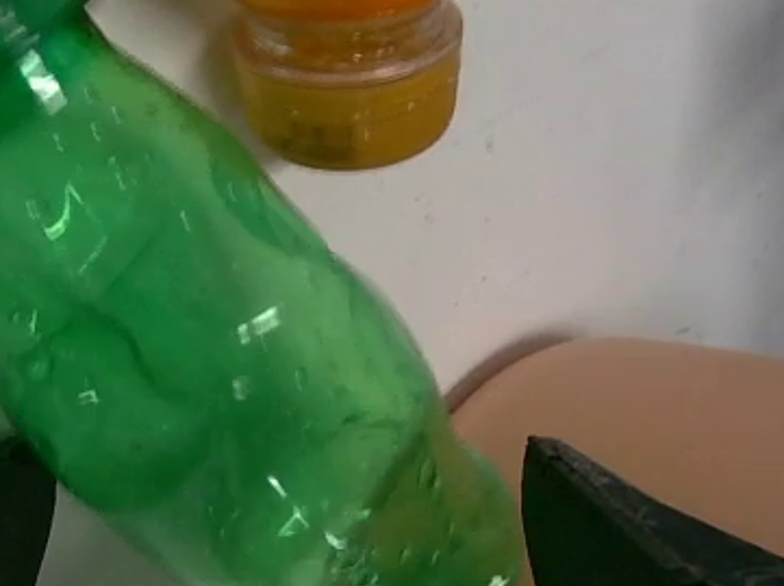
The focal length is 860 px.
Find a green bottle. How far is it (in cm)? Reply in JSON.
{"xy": [213, 383], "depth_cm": 11.8}
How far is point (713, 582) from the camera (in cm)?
8.1
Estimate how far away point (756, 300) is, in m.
0.439
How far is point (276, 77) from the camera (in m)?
0.136
